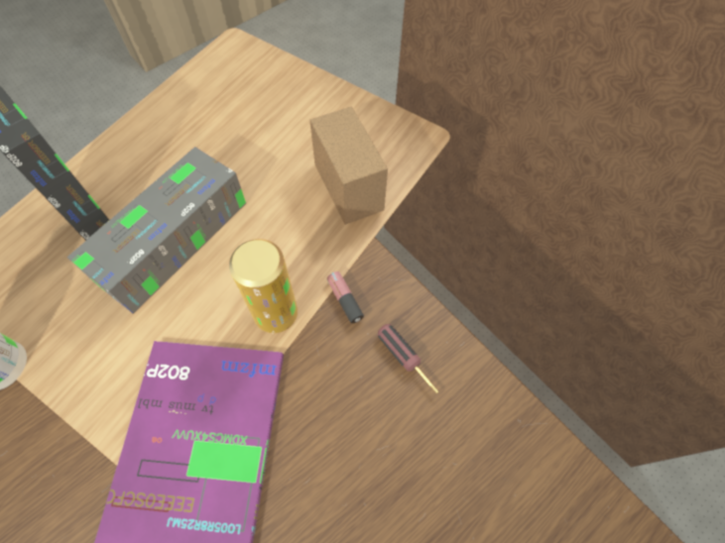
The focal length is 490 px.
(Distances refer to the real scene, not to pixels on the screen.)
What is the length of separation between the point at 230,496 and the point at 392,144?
0.498 m

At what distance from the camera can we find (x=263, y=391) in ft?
1.752

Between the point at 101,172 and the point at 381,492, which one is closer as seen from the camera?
the point at 381,492

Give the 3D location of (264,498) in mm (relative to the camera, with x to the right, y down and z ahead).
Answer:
(-100, 231, 497)

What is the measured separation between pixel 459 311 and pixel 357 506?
937 mm

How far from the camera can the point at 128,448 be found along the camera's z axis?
50.6 centimetres

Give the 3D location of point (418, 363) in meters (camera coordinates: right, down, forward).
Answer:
(0.062, 0.102, 0.546)

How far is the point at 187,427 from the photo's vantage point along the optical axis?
51.6cm

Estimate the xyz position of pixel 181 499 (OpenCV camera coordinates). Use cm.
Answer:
(-18.0, 22.6, 48.4)

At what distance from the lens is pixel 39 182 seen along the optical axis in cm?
51.3

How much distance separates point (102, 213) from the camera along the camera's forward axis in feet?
1.969

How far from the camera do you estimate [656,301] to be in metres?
0.815

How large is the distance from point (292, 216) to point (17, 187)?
1374 millimetres

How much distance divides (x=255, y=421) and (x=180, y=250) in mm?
227

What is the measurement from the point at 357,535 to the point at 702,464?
3.674 ft

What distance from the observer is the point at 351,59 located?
1846 mm

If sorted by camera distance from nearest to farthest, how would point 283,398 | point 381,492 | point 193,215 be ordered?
point 381,492 < point 283,398 < point 193,215

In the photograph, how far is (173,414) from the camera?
52.2cm

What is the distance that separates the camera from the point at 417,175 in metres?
0.686

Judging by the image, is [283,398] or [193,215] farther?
[193,215]

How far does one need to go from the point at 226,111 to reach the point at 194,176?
0.617 feet

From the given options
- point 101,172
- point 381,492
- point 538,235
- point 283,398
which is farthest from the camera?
point 538,235

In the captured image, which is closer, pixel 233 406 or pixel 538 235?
pixel 233 406
